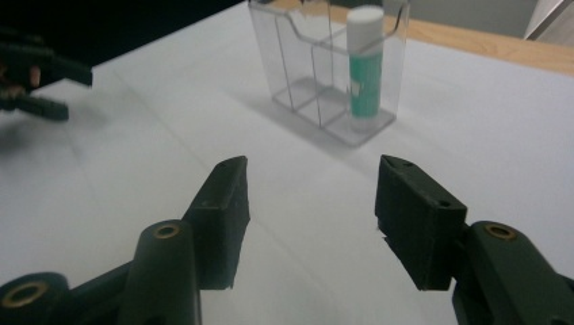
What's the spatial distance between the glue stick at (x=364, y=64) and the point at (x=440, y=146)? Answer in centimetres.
9.5 cm
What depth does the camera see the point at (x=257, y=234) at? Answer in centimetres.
20.8 cm
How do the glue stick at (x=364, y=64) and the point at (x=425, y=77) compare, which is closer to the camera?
the glue stick at (x=364, y=64)
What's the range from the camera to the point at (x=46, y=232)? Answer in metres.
0.245 m
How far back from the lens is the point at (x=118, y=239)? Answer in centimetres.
22.8 cm
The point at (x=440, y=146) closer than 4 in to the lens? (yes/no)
no
